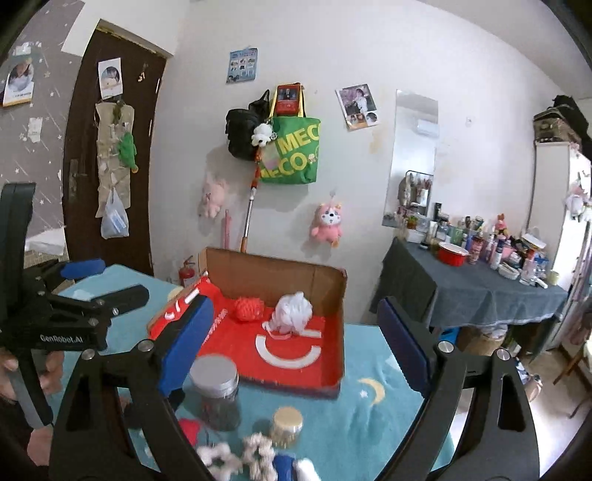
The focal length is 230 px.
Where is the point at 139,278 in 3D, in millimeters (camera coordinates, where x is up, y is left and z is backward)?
(-135, 487, -591)

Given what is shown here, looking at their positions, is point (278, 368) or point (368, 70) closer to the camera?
point (278, 368)

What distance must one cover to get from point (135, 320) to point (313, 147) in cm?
107.6

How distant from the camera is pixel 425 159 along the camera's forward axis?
1.186 metres

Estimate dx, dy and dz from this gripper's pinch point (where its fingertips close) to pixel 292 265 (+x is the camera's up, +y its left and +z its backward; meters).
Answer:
(-0.031, 0.005, -0.400)

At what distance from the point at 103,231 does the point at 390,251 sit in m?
1.846

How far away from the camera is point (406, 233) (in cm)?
125.9

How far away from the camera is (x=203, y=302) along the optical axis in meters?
0.101

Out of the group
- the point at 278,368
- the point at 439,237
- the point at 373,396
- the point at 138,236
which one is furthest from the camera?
the point at 138,236

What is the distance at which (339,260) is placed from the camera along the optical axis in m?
1.440

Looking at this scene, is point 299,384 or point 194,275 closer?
point 299,384

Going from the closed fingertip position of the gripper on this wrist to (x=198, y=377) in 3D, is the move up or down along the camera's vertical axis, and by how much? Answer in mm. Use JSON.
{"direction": "down", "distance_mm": 122}

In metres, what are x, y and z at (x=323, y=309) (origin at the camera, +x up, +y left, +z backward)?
(-0.184, -0.074, -0.544)

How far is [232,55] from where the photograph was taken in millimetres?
1196

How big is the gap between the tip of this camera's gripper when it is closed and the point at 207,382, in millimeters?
171

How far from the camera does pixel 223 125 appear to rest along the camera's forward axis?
4.394ft

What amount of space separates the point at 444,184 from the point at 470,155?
0.310m

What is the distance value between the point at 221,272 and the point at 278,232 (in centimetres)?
90.8

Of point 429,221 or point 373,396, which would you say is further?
point 429,221

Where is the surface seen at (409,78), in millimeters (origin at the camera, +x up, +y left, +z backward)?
(1000, -735, -1062)

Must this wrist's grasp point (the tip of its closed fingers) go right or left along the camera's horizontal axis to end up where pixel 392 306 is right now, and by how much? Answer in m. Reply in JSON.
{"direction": "right", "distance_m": 0.045}

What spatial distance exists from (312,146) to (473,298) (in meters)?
1.040

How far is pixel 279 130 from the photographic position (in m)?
1.110

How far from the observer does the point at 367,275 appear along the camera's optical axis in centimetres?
143.5

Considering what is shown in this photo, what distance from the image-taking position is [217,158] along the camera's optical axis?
140.4 centimetres

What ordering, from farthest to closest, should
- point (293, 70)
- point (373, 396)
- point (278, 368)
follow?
point (293, 70) → point (278, 368) → point (373, 396)

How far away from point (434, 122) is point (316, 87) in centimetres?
77.8
